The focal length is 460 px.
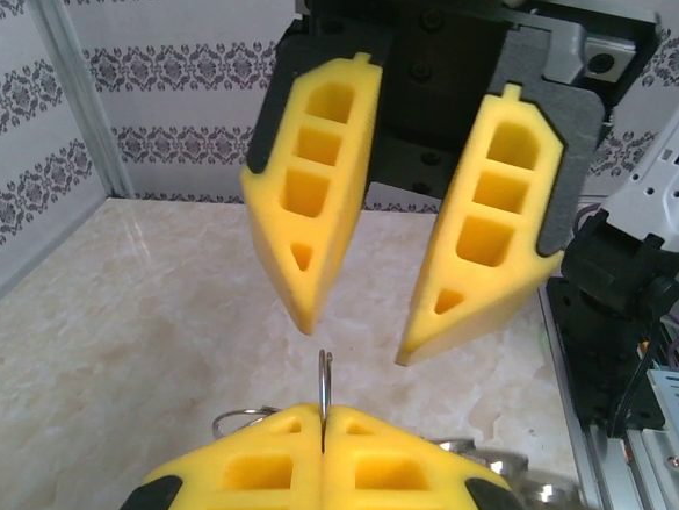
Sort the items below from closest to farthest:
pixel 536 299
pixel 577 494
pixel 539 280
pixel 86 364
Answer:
pixel 539 280 → pixel 577 494 → pixel 86 364 → pixel 536 299

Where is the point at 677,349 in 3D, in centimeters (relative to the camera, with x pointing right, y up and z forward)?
(34.9, -9.7, 48.1)

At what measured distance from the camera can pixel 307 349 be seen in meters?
0.51

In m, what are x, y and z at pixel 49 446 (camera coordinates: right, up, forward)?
(-0.282, -0.186, 0.424)

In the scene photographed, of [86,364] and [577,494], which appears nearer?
[577,494]

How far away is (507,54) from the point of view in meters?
0.11

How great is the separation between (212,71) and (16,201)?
36.3 centimetres

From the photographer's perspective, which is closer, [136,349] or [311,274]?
[311,274]

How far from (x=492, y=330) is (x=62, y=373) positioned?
1.746ft

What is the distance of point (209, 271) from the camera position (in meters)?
0.63

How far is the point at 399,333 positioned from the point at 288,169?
0.44m

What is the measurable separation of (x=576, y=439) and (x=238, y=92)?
0.65m

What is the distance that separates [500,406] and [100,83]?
30.91 inches

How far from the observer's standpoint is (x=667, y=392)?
44.1cm

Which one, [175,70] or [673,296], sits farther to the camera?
[175,70]

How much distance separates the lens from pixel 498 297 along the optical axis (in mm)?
97

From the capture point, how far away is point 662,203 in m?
0.37

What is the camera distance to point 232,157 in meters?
0.80

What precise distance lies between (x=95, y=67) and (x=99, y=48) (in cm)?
3.7

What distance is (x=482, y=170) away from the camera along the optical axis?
10.2cm

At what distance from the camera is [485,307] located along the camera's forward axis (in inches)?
3.81

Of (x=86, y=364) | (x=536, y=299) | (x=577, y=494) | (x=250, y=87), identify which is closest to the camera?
(x=577, y=494)

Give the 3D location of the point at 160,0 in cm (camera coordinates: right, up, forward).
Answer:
(-26.5, 37.7, 66.6)
